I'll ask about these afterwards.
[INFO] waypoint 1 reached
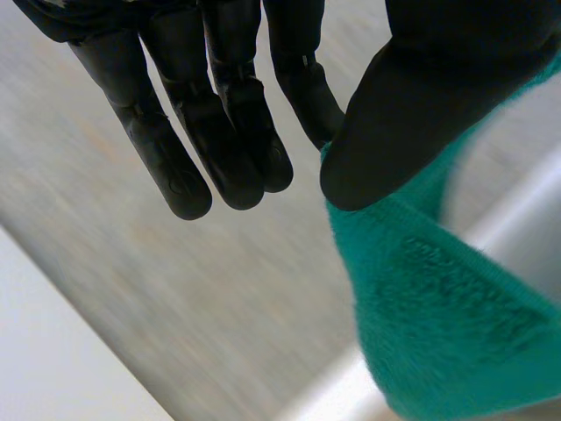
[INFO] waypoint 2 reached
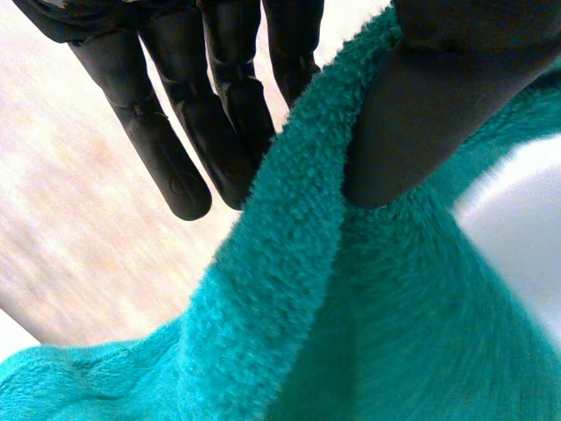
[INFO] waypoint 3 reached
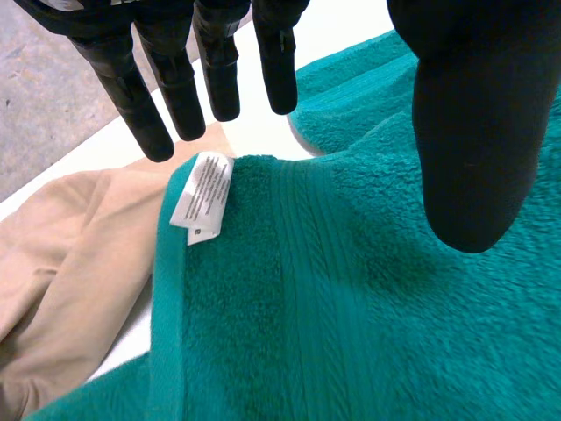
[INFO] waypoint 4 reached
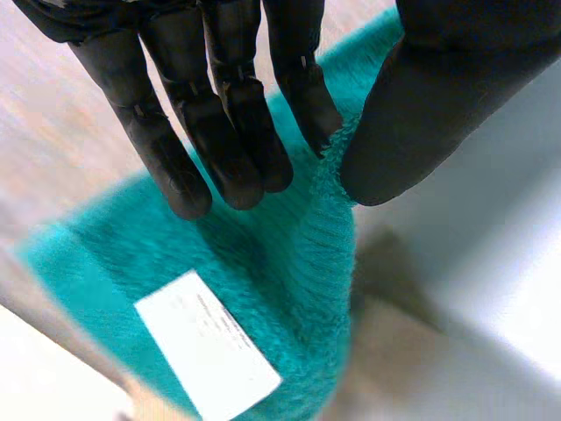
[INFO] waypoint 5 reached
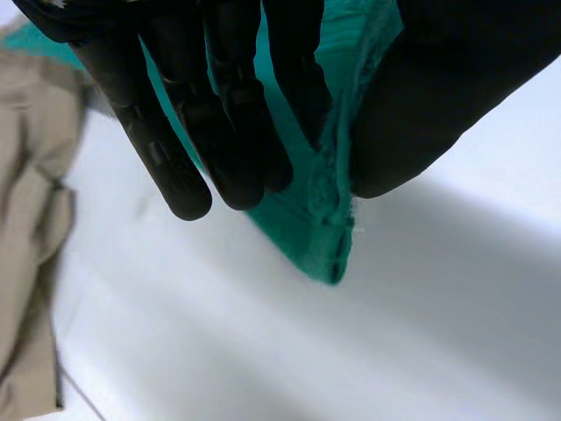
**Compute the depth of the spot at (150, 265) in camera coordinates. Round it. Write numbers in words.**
Twenty-nine centimetres

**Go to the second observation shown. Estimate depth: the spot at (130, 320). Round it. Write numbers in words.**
Sixty-six centimetres

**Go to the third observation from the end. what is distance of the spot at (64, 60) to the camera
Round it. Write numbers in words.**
Fifty-one centimetres

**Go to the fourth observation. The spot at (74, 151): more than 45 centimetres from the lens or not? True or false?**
True

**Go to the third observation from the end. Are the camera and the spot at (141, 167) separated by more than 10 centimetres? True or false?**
True

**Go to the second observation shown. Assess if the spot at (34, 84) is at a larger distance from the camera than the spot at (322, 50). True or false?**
False

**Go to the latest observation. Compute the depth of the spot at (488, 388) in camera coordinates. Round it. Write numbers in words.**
Eighteen centimetres

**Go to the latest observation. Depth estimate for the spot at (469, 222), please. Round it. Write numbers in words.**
Twenty centimetres

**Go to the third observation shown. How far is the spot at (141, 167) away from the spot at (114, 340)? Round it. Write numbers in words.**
Seventeen centimetres

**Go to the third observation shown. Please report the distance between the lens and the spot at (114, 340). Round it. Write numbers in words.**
Twenty centimetres

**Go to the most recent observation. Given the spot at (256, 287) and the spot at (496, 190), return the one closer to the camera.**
The spot at (496, 190)

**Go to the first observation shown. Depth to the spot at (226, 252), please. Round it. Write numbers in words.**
Sixty-two centimetres

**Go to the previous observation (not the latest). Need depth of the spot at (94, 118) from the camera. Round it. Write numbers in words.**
Fifty-eight centimetres

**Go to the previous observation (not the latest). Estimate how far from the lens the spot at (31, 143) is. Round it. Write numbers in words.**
Fifty-six centimetres

